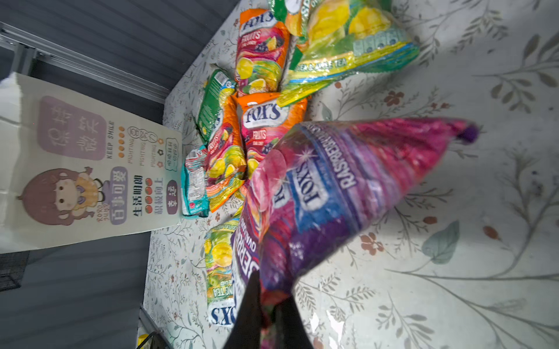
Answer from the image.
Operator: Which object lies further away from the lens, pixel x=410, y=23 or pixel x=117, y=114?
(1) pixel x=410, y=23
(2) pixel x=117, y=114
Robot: (2)
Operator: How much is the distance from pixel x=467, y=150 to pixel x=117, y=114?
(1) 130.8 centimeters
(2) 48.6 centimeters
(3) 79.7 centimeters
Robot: (2)
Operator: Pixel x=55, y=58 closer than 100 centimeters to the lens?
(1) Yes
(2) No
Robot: (1)
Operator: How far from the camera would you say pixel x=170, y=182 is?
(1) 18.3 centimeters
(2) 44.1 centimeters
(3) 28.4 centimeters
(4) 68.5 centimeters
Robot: (2)
